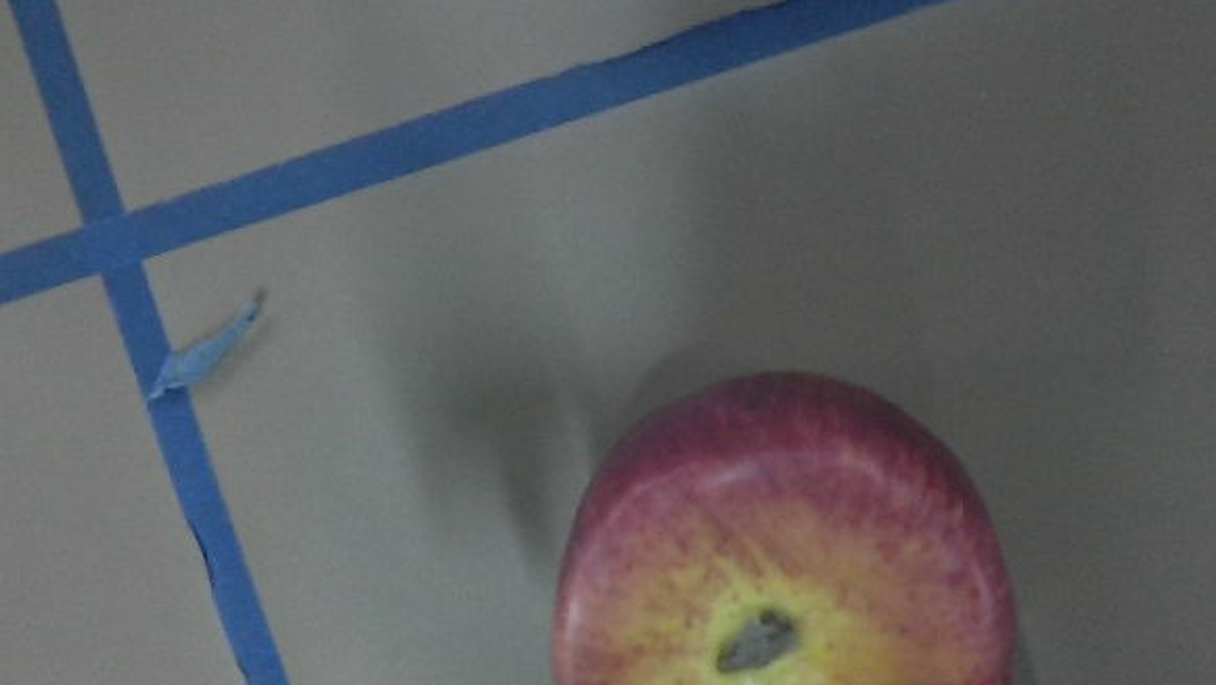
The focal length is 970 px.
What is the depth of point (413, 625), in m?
0.207
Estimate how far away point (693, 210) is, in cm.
19.0
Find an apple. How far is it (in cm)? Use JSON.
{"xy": [785, 614], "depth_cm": 15.5}
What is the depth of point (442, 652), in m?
0.208
